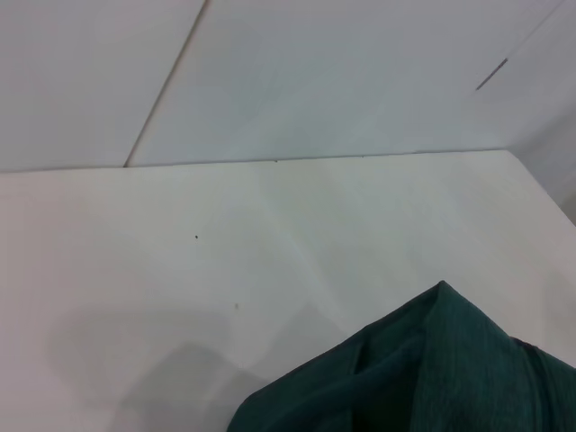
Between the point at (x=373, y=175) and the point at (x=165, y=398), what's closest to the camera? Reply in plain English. Weighing the point at (x=373, y=175) against the point at (x=165, y=398) for camera distance, the nearer is the point at (x=165, y=398).
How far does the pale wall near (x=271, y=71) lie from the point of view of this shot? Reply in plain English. Looking through the camera, the pale wall near (x=271, y=71) is about 38.9 centimetres away.
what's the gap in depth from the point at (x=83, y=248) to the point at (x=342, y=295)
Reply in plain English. How much farther the point at (x=342, y=295) is than the point at (x=83, y=248) from the camera: 10.1 centimetres.
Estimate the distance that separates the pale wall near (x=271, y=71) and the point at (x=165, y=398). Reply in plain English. The pale wall near (x=271, y=71) and the point at (x=165, y=398) are 22.8 centimetres apart.
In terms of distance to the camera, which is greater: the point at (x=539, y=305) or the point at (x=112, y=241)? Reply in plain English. When the point at (x=539, y=305) and the point at (x=112, y=241) are compared by camera distance, the farther is the point at (x=539, y=305).
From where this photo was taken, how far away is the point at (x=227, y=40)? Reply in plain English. From where the picture was taken, the point at (x=227, y=40) is about 34.2 centimetres away.
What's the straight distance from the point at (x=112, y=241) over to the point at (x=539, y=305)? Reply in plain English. The Euclidean distance from the point at (x=112, y=241) to the point at (x=539, y=305) measures 46.3 centimetres.
